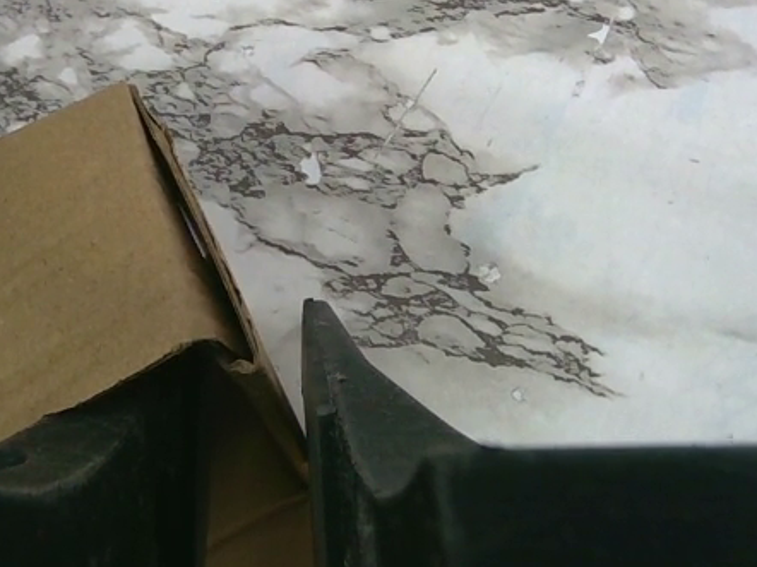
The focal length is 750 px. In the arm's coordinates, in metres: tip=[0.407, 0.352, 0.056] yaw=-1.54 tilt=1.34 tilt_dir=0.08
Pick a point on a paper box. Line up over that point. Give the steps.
Paper box: pixel (11, 280)
Going straight down, the gripper lands at: (259, 318)
Offset right in the image ≈ -0.018 m
Offset up in the image ≈ -0.012 m (as if seen from straight overhead; perspective puts the point's pixel above the landing spot)
Image right, in the arm's axes = (cos(yaw), sin(yaw)) = (cos(-1.54), sin(-1.54)) = (0.031, -1.000)
Image up, in the arm's axes = (-sin(yaw), cos(yaw)) = (1.000, 0.031)
Move = offset right × image right + offset up × image up = -0.018 × (0.031, -1.000) + (-0.012) × (1.000, 0.031) = (-0.013, 0.018) m
Target = tip + move = (0.407, 0.352) + (-0.013, 0.018) = (0.394, 0.370) m
Distance to move = √((-0.013)² + 0.018²) = 0.022 m
Lined up to begin with (within 0.02 m)? 0.022 ≥ 0.02, so no
